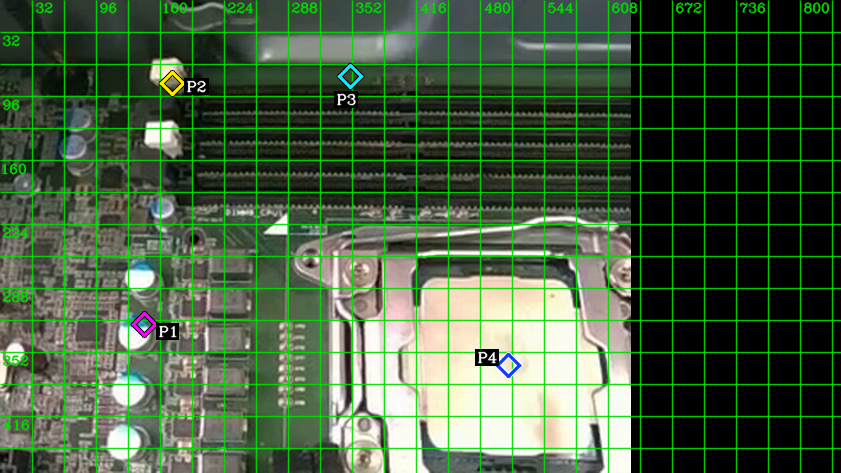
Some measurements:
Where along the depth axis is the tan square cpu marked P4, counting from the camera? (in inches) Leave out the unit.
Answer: 6.7
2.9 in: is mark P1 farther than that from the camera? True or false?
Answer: true
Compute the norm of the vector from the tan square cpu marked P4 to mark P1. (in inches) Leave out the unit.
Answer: 3.5
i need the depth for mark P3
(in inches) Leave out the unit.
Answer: 8.0
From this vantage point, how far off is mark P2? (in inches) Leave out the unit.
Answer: 7.3
